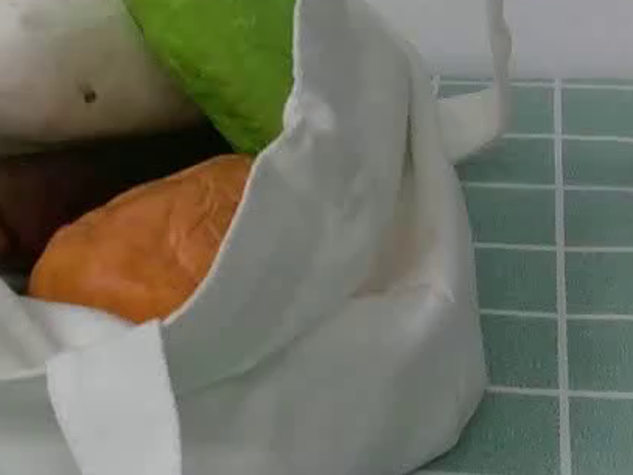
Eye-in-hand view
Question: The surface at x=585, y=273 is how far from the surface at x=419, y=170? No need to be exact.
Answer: 12 cm

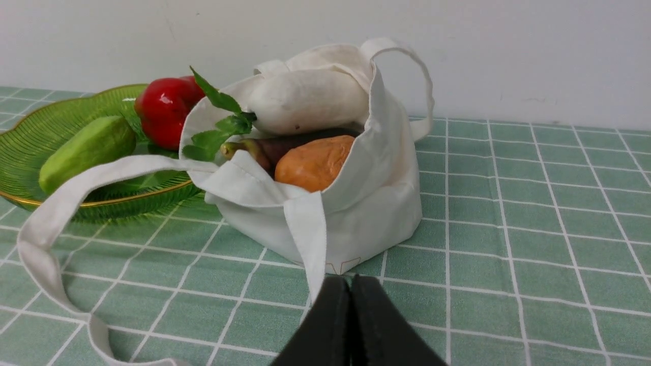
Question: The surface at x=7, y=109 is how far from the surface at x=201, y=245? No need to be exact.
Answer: 41 cm

